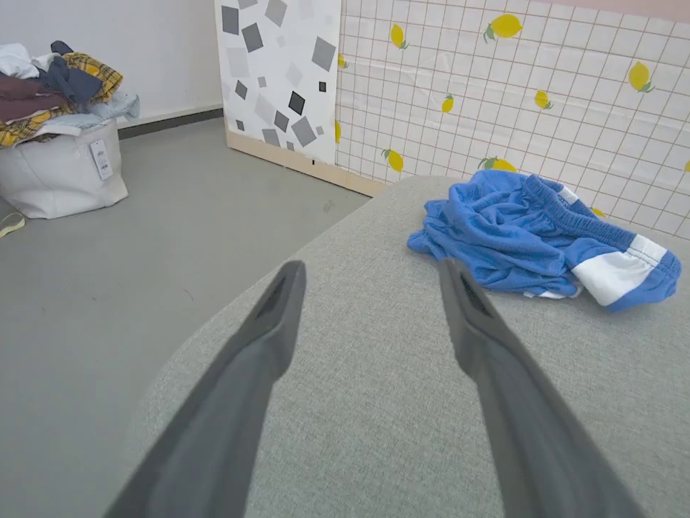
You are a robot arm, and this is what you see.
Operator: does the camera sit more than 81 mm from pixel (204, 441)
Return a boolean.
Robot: False
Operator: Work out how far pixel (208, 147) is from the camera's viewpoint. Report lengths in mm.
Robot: 1567
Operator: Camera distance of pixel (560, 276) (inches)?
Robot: 11.2
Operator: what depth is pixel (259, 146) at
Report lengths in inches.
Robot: 56.0
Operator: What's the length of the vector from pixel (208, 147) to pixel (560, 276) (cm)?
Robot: 158.9
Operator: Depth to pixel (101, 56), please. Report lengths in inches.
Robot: 53.4
